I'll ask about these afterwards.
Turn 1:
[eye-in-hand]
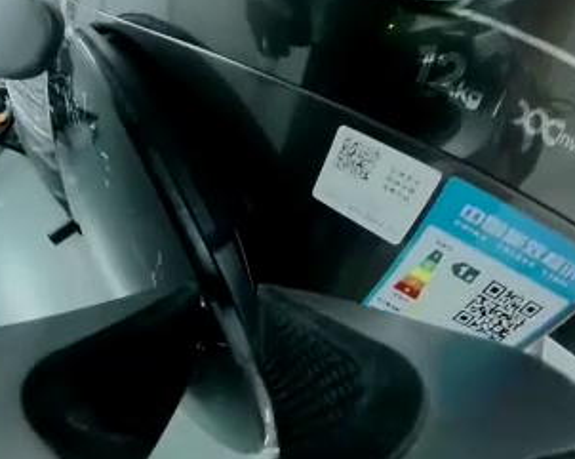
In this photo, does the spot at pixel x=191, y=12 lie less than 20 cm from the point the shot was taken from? Yes
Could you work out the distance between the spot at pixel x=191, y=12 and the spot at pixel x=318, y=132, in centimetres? Around 9 cm
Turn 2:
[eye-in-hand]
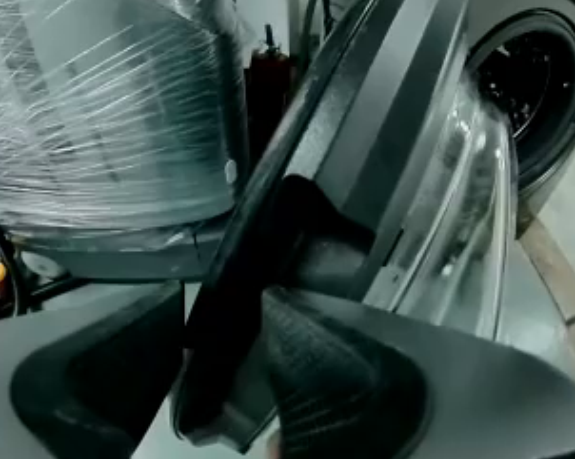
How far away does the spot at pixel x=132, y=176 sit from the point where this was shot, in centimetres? Around 45 cm
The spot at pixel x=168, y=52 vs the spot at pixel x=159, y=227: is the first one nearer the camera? Yes
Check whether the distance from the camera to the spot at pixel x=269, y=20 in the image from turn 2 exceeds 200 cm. No
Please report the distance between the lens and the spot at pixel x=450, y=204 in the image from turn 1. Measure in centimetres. Around 10 cm
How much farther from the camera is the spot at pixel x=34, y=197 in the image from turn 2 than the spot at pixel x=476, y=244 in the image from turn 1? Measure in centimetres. 34 cm
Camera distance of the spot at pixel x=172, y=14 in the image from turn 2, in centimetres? Around 29 cm
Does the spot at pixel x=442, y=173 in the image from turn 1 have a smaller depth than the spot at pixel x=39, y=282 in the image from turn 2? Yes
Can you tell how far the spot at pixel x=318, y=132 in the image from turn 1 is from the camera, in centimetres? Around 11 cm
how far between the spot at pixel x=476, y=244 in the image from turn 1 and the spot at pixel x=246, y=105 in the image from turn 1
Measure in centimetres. Around 11 cm
